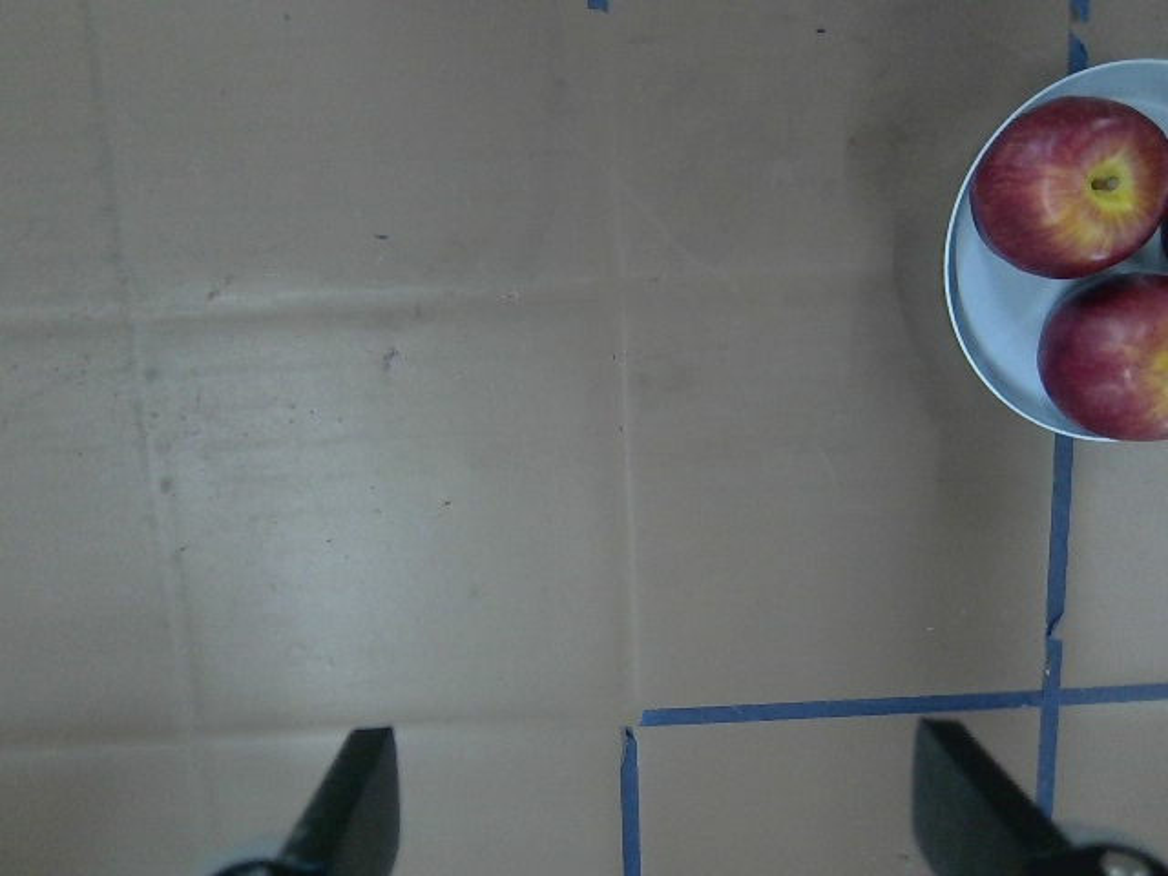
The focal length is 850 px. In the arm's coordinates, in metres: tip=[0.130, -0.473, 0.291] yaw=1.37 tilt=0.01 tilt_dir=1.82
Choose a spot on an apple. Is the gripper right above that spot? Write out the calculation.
Apple: pixel (1068, 190)
Where the gripper would land: (610, 493)
Offset right in the picture ~ 0.195 m
Offset up in the picture ~ 0.138 m
Picture right, in the arm's axes = (cos(yaw), sin(yaw)) = (cos(1.37), sin(1.37)) = (0.199, 0.980)
Picture up, in the arm's axes = (-sin(yaw), cos(yaw)) = (-0.980, 0.199)
Move = offset right * picture right + offset up * picture up = 0.195 * (0.199, 0.980) + 0.138 * (-0.980, 0.199) = (-0.096, 0.219) m
Target = tip + move = (0.130, -0.473) + (-0.096, 0.219) = (0.034, -0.254) m
Length of the move = sqrt((-0.096)**2 + 0.219**2) = 0.239 m
Lined up (within 0.02 m)? 0.239 >= 0.02, so no
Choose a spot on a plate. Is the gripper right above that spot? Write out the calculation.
Plate: pixel (999, 305)
Where the gripper would land: (610, 493)
Offset right in the picture ~ 0.201 m
Offset up in the picture ~ 0.093 m
Picture right, in the arm's axes = (cos(yaw), sin(yaw)) = (cos(1.37), sin(1.37)) = (0.199, 0.980)
Picture up, in the arm's axes = (-sin(yaw), cos(yaw)) = (-0.980, 0.199)
Move = offset right * picture right + offset up * picture up = 0.201 * (0.199, 0.980) + 0.093 * (-0.980, 0.199) = (-0.051, 0.215) m
Target = tip + move = (0.130, -0.473) + (-0.051, 0.215) = (0.079, -0.258) m
Length of the move = sqrt((-0.051)**2 + 0.215**2) = 0.221 m
Lined up (within 0.02 m)? 0.221 >= 0.02, so no
